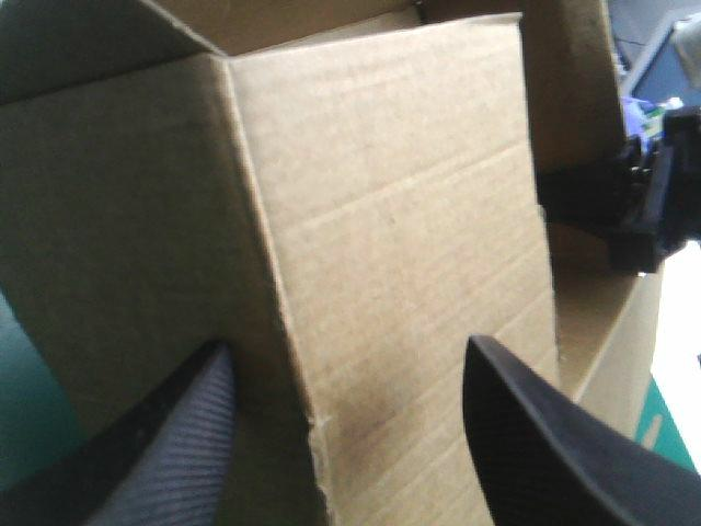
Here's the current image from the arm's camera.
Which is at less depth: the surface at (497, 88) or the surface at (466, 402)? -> The closer one is the surface at (466, 402).
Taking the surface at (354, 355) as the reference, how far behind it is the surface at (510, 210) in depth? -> Looks like 5.2cm.
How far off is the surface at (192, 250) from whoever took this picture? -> 11.1cm.
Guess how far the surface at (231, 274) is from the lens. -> It's 10.8cm away.
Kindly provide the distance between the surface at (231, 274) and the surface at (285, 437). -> Estimated: 3.9cm.
